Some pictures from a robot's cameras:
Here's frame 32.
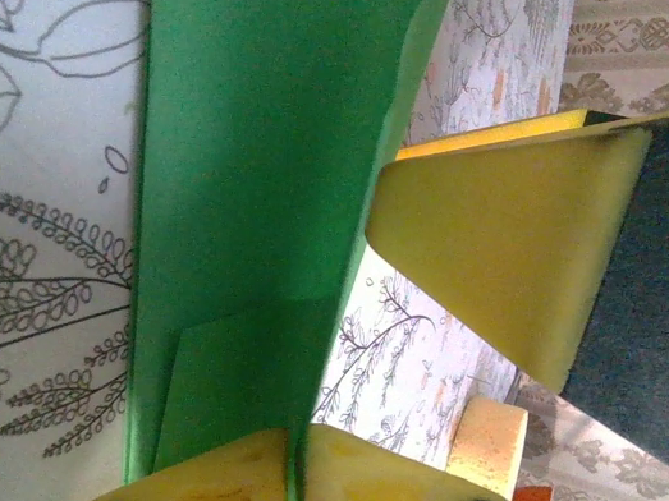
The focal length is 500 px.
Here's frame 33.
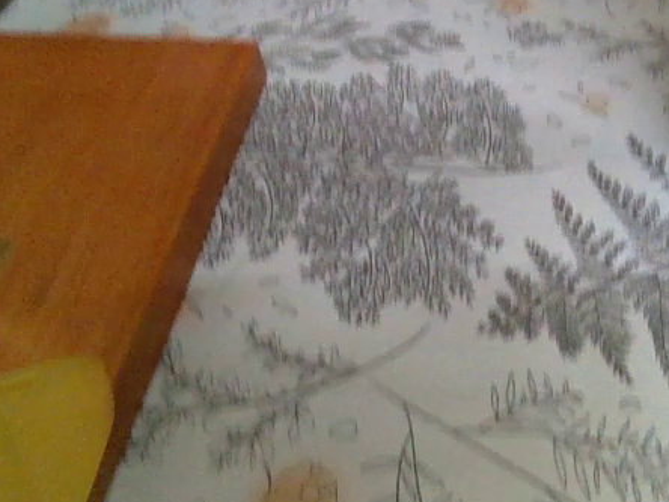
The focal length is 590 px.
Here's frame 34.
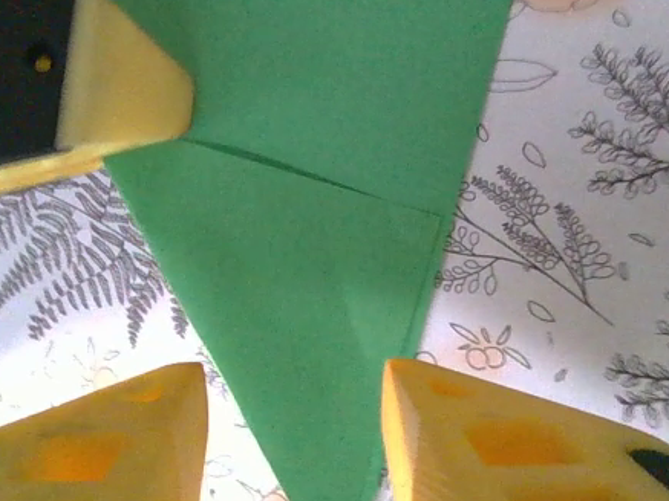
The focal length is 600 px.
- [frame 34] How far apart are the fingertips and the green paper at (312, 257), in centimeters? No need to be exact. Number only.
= 6
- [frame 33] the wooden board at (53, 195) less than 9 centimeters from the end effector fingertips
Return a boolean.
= False
